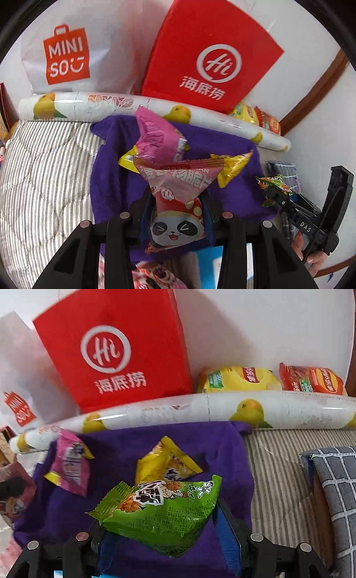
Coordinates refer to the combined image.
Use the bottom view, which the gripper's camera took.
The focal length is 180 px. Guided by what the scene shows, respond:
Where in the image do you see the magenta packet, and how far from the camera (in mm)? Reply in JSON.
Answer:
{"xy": [70, 463], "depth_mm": 219}

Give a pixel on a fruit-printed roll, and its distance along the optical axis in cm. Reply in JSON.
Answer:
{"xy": [195, 411], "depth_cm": 24.9}

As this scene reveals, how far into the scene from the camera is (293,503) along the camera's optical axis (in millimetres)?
178

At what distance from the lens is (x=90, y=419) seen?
0.27 meters

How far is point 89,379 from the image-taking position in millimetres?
274

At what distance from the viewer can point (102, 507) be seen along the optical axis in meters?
0.08

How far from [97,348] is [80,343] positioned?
0.03m

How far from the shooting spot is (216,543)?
0.494 feet

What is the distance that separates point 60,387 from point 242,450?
1.183 ft

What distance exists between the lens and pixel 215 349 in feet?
1.12

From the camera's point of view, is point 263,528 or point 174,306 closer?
point 263,528

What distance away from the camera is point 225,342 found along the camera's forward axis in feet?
1.09

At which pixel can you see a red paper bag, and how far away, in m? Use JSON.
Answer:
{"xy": [114, 348], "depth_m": 0.233}

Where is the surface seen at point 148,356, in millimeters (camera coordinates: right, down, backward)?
(-43, -116, -245)

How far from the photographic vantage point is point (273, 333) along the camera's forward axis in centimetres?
29.8

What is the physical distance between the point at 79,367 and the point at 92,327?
0.08 meters

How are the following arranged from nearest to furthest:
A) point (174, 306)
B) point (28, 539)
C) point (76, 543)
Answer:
1. point (76, 543)
2. point (28, 539)
3. point (174, 306)

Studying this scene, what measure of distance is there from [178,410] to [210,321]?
21.3 cm

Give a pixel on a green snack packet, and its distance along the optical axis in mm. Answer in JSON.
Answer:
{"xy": [163, 514], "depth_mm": 84}

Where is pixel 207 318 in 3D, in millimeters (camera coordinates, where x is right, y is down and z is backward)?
(61, -234, -298)

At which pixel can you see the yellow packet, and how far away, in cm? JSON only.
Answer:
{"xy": [166, 463], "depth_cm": 19.3}

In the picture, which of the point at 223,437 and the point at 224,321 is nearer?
the point at 223,437

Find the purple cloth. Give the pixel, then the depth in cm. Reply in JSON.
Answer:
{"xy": [114, 457], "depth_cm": 27.3}
